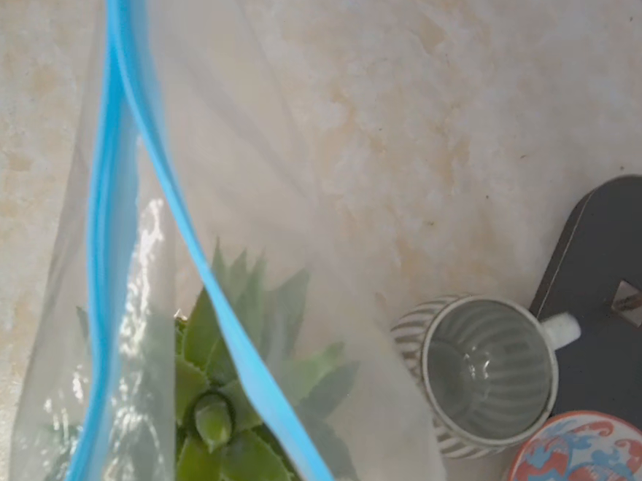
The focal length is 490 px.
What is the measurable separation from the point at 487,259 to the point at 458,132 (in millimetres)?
106

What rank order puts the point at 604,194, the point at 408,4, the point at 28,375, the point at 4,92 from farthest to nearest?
the point at 408,4 > the point at 604,194 > the point at 4,92 > the point at 28,375

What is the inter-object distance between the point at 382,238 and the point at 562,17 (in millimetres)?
275

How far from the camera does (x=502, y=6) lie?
0.499m

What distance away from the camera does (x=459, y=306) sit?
32.9 cm

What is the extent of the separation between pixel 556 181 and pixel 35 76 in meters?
0.438

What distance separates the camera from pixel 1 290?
325 millimetres

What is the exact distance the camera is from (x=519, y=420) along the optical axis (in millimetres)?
310

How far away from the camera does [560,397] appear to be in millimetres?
370

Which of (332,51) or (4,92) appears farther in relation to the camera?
(332,51)

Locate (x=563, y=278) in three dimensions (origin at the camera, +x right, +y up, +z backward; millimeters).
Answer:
(180, -30, -404)

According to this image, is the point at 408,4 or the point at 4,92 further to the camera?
the point at 408,4

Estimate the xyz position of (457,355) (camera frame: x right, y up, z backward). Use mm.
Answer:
(92, -77, -353)

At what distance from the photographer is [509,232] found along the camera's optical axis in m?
0.426

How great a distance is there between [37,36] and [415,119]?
0.323m

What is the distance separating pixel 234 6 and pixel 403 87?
159mm

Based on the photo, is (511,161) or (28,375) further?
(511,161)

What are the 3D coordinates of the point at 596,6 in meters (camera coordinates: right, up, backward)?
(0.248, 0.199, -0.520)

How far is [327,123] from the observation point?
42.5 centimetres

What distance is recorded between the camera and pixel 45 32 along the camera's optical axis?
0.395 m

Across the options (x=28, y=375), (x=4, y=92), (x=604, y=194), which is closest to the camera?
(x=28, y=375)

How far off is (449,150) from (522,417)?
21.4 cm

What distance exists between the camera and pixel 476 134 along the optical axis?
450 mm
